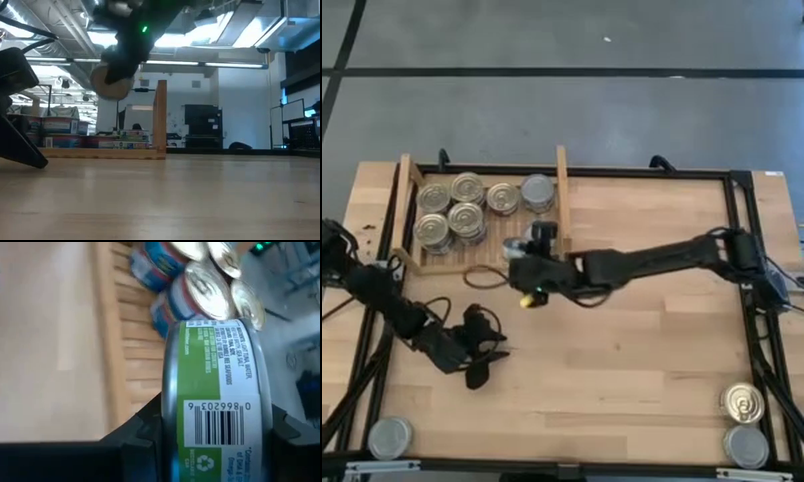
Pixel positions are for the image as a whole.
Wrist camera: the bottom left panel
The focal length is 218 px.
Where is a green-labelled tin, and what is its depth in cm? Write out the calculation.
Position in the image: (216, 382)
Edge pixels: (161, 400), (270, 400)
Size in pixels = 270 - 161 = 109 px
Physical size: about 3.5 cm
Distance from the camera = focal length * physical size / size in pixels = 218 * 3.5 / 109 = 7.0 cm
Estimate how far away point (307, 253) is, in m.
2.68
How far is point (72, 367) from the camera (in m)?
0.23
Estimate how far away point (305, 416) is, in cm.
235.6
